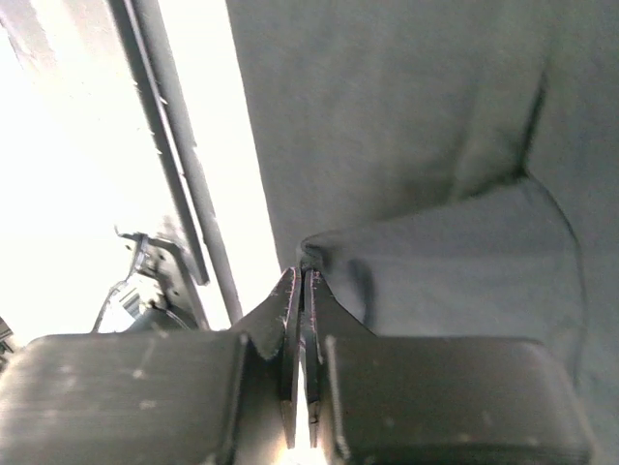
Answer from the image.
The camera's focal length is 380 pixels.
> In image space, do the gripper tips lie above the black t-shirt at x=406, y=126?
Nope
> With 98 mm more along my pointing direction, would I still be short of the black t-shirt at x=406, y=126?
Nope
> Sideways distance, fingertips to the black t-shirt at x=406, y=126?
0.045 m to the right
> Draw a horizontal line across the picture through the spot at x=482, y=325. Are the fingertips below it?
Nope
